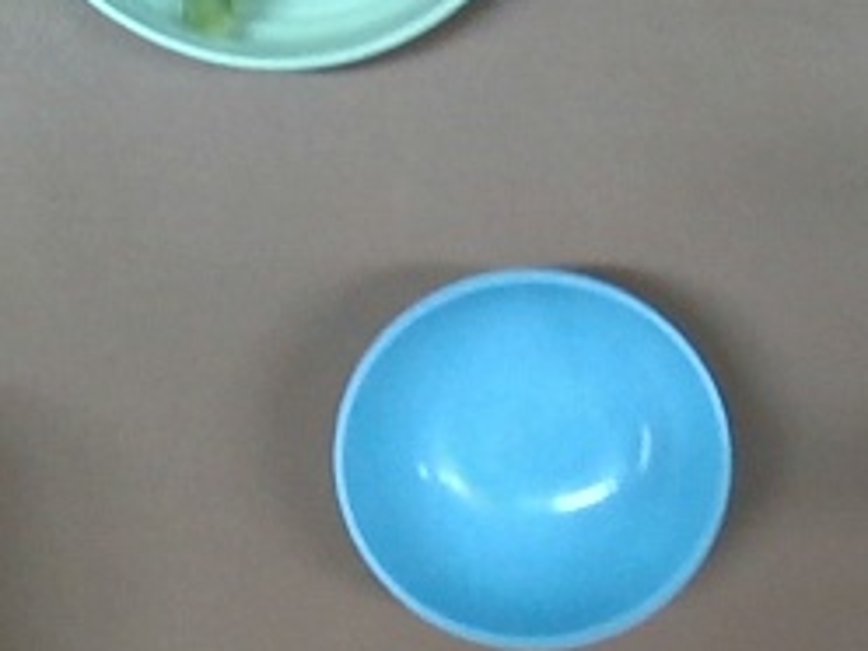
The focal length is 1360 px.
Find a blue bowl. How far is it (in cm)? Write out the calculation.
Position in the image: (530, 435)
Edge pixels: (337, 460), (729, 460)
Span in the image = 729 − 337 = 392 px
Physical span ≈ 13.6 cm
Distance from the camera = focal length × physical span / span in the image = 1360 × 13.6 / 392 = 47.2 cm
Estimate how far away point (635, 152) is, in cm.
48.0
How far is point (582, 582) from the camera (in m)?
0.50
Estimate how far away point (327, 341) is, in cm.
51.0
